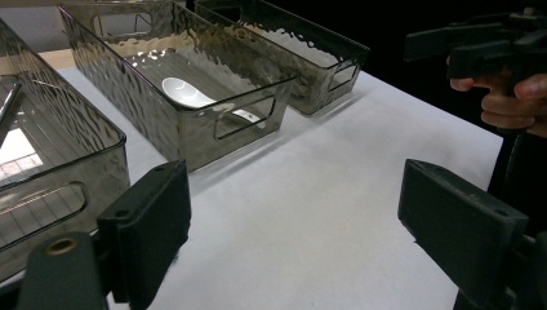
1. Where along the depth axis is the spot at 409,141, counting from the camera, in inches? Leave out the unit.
16.5
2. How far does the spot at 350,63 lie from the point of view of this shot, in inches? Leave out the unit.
16.5
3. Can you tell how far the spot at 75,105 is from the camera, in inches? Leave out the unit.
9.0
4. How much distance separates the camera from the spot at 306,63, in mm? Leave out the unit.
366
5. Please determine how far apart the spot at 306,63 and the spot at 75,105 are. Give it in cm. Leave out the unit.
25.9
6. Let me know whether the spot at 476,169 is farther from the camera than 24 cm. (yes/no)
yes
